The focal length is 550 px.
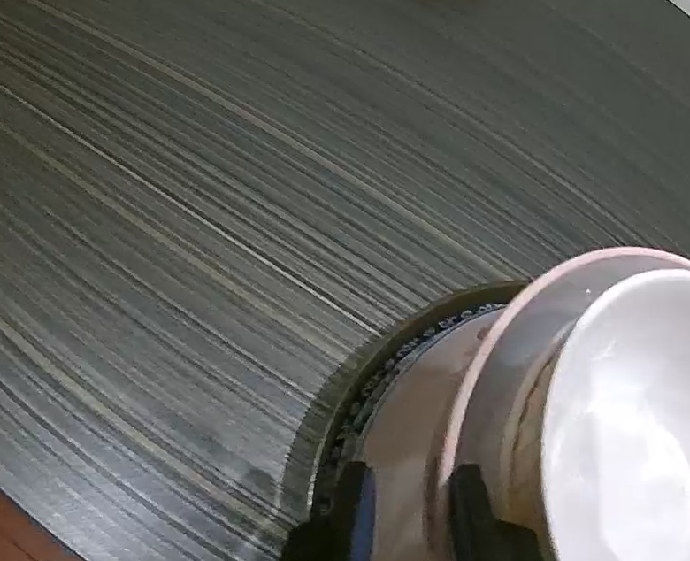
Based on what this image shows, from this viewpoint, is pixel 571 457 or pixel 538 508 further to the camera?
pixel 571 457

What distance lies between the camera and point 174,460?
0.628 ft

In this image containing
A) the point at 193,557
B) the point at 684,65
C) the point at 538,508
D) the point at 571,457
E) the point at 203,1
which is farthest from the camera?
the point at 684,65

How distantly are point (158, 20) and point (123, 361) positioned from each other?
190mm

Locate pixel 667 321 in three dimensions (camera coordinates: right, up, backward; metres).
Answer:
(0.087, -0.010, -0.130)

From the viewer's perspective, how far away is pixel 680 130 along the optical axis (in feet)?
1.010

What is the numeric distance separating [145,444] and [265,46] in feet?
0.671

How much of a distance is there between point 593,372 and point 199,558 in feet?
0.495

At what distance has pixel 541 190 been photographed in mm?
264

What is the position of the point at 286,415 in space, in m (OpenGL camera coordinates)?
(-0.023, -0.051, -0.204)

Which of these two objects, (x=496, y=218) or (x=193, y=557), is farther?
(x=496, y=218)

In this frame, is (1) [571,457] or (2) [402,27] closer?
(1) [571,457]

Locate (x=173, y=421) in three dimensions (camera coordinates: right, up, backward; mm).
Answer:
(-66, -52, -197)

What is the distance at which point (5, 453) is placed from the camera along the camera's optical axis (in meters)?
0.180

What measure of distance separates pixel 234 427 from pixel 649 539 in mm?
150

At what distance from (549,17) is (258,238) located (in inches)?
10.10

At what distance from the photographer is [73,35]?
0.854 feet

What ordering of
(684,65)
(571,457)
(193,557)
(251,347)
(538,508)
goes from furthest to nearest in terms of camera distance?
(684,65), (251,347), (193,557), (571,457), (538,508)

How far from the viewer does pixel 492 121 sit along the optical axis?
276mm

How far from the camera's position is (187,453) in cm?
19.3

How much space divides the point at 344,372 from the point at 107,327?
0.098m

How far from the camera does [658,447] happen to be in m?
0.138

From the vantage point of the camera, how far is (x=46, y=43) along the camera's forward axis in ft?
0.841
